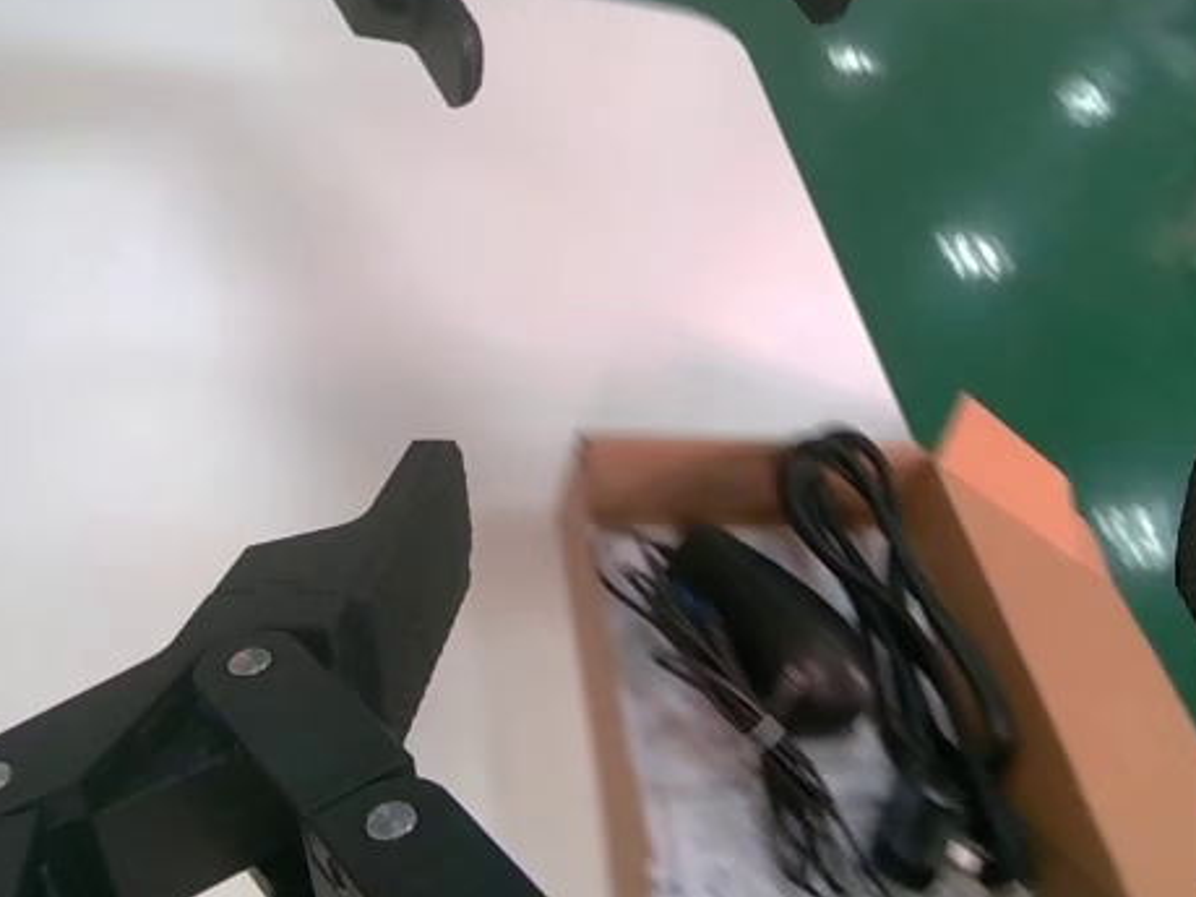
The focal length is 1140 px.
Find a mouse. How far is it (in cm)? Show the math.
Location: (798, 645)
Endpoints: (701, 526), (852, 720)
Apparent size = √((852 − 701)² + (720 − 526)²) = 246 px
True size ≈ 10.4 cm
Depth = focal length × true size / apparent size = 1140 × 10.4 / 246 = 48.2 cm
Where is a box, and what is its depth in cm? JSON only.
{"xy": [1119, 791], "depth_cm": 46.7}
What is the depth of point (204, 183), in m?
0.616
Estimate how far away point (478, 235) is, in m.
0.642
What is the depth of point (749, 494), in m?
0.545
